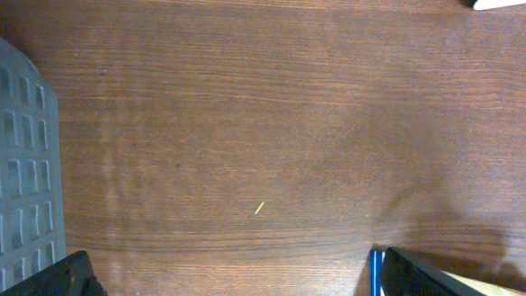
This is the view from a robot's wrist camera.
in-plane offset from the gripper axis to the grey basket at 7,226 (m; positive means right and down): (-0.173, 0.066)
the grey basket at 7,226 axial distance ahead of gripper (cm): 10.2
